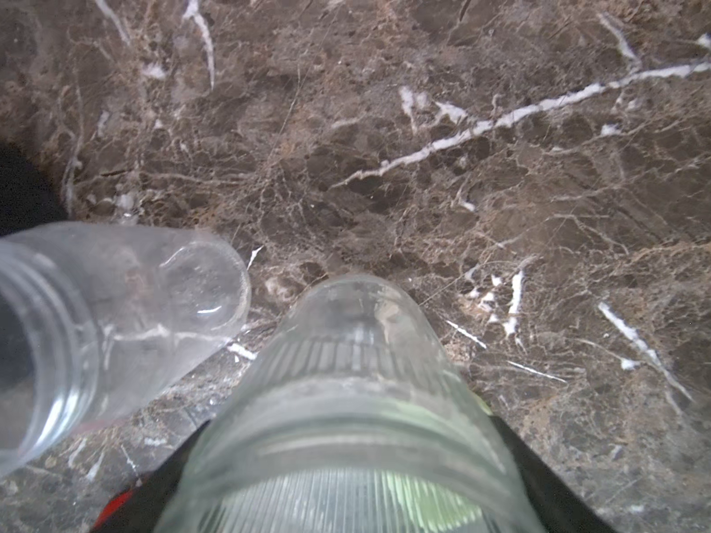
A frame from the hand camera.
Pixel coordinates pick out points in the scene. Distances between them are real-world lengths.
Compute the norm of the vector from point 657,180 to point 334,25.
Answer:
0.222 metres.
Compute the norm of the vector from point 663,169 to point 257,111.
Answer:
0.257 metres.
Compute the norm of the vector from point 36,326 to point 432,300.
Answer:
0.180 metres.
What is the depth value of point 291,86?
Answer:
0.189 metres.
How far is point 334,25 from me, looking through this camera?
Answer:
0.186 metres.
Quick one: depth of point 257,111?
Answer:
0.191 metres.
